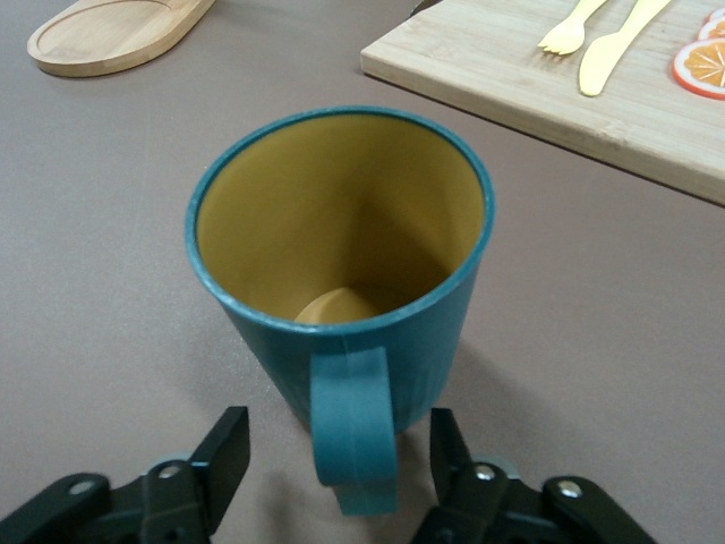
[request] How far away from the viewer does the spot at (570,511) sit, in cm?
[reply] around 9.6 centimeters
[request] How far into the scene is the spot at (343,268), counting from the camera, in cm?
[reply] around 20.5 centimeters
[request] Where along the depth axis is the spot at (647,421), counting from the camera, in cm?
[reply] around 17.0 centimeters
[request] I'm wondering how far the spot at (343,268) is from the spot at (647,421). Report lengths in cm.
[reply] around 13.9 centimeters
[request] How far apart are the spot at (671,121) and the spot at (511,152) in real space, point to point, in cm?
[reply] around 9.1 centimeters
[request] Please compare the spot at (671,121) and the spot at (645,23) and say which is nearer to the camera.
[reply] the spot at (671,121)
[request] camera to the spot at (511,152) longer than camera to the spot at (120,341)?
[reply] yes
